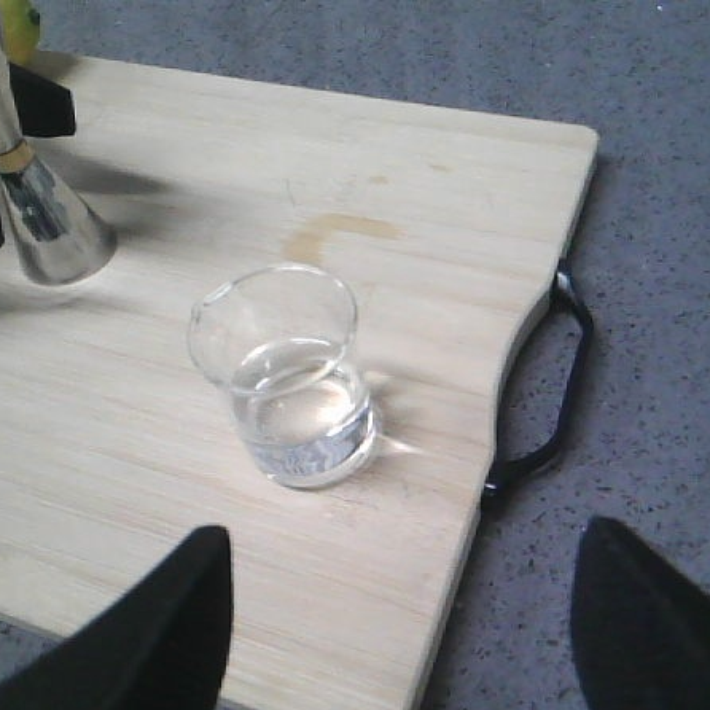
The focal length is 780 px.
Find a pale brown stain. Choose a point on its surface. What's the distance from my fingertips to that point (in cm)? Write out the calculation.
Where the fingertips would meet: pixel (417, 577), depth ≈ 11.7 cm
Pale brown stain: pixel (303, 247), depth ≈ 33.0 cm
Forward = object depth − fingertip depth = 33.0 − 11.7 = 21.3 cm
Right of the fingertips ≈ -4.7 cm
Down from the fingertips ≈ -8.2 cm
Straight-line distance = √(forward² + right² + down²) = √(21.3² + (-4.7)² + (-8.2)²) = 23.3 cm
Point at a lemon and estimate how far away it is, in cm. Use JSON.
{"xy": [19, 40], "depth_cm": 40.2}
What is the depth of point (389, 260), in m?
0.32
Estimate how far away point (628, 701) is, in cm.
9.5
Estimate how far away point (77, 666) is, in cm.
7.6
